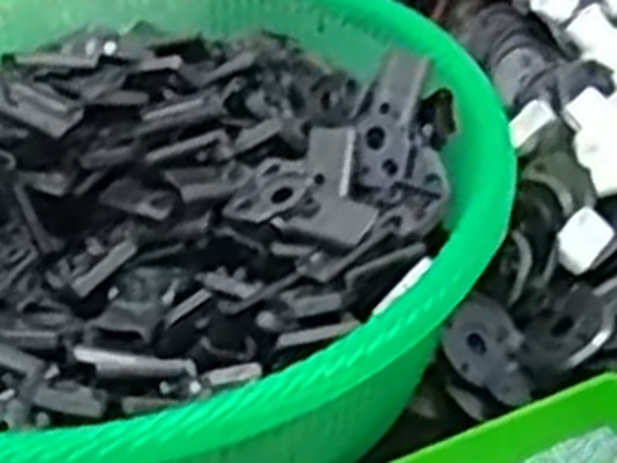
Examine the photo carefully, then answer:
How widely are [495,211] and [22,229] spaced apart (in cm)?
17.7

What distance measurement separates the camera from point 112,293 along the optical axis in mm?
509

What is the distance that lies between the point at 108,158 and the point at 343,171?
0.314ft

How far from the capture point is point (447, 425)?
1.815ft

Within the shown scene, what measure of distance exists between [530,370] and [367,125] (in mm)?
123

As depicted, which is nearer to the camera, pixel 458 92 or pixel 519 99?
pixel 458 92

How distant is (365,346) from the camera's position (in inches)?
17.13

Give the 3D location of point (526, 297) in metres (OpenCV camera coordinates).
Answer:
(0.095, 0.029, 0.576)

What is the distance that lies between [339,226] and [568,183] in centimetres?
13.8

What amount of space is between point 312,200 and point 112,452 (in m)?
0.154

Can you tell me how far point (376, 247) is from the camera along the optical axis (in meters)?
0.500

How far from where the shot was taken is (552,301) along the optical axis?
22.42 inches

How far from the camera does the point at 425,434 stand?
0.553 m

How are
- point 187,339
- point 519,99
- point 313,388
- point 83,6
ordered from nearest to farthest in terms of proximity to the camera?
point 313,388
point 187,339
point 519,99
point 83,6

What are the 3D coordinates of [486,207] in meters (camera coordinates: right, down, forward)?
(0.064, -0.008, 0.478)

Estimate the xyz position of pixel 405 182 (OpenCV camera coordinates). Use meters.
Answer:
(0.039, -0.020, 0.538)

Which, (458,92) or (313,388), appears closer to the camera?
(313,388)

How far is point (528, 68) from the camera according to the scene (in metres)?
0.672

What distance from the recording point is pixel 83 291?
507mm

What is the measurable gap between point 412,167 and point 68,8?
274mm

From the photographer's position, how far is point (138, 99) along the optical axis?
0.554 metres

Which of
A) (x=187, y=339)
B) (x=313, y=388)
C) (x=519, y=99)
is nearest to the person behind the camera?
(x=313, y=388)
